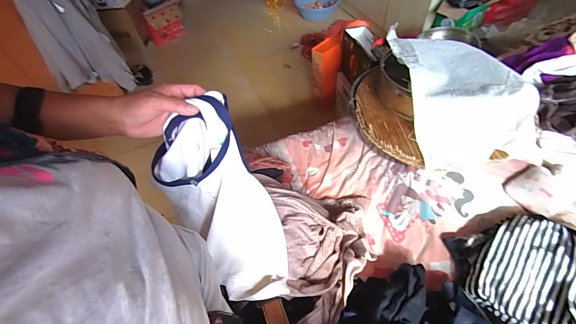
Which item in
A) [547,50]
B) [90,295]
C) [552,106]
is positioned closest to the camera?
[90,295]

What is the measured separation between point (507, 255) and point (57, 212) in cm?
87.3

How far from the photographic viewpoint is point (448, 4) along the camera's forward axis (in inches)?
69.46

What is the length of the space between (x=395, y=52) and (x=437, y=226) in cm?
54.2

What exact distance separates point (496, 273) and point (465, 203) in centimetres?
23.7

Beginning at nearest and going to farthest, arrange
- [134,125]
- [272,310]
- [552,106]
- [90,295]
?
[90,295], [134,125], [272,310], [552,106]

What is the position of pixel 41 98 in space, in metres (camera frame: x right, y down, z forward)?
(-0.331, -0.085, 0.382)

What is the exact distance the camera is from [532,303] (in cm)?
61.9

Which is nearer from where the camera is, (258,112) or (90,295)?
(90,295)

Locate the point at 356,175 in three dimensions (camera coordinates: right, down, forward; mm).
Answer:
(229, 45, 955)

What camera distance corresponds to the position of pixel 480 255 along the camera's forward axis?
2.325ft

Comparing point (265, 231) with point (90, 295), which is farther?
point (265, 231)

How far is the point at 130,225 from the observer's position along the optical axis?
28.4 centimetres

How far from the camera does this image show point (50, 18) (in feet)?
5.154

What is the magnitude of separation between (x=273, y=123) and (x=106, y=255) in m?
1.690

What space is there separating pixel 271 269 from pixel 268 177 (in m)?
0.270

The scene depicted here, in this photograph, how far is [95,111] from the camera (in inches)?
15.45

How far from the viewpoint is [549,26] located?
1.371 meters

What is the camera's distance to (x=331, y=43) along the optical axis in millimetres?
1701

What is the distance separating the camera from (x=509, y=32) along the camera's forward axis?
5.605ft

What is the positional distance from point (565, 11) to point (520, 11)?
237 millimetres

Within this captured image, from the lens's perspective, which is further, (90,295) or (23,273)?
(90,295)

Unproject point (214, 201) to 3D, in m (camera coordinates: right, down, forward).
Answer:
(-0.139, 0.075, 0.544)
